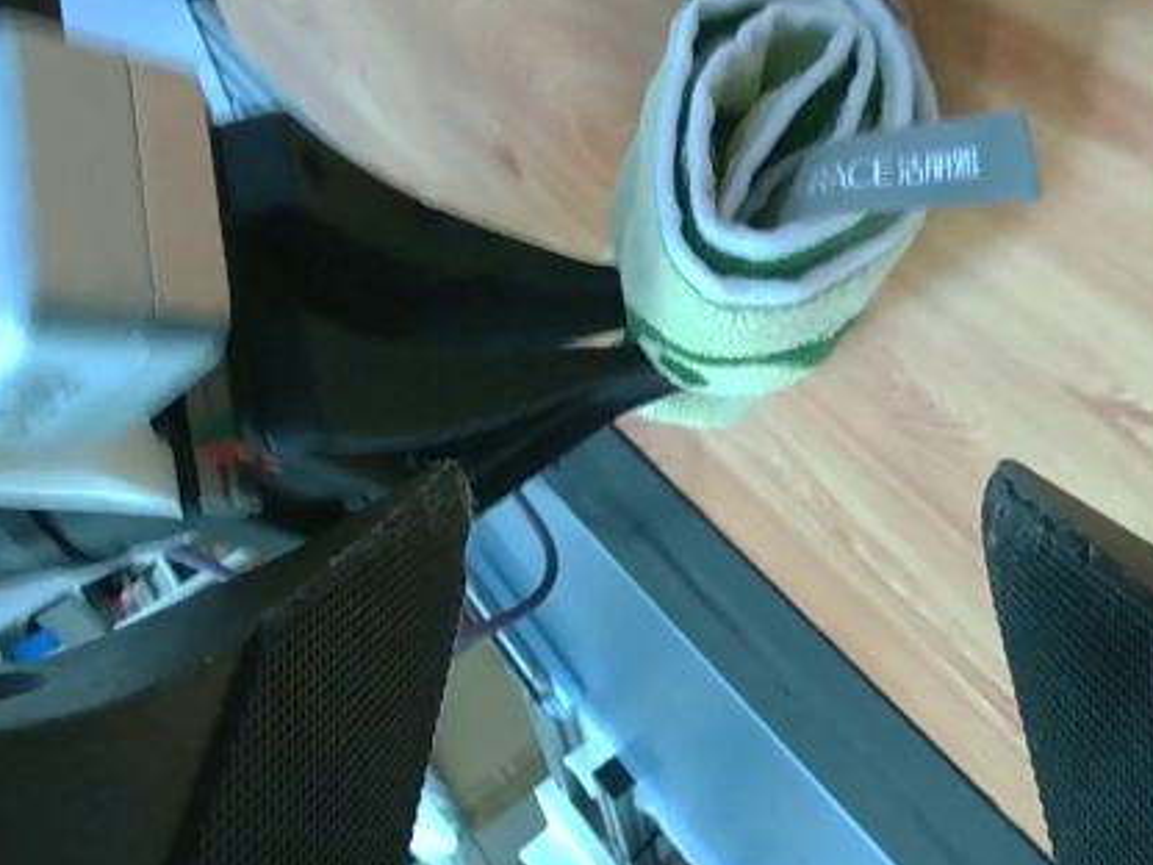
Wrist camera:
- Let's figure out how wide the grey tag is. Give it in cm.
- The grey tag has a width of 1.2 cm.
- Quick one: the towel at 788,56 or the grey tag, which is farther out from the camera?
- Given the grey tag and the towel at 788,56, the farther one from the lens is the towel.
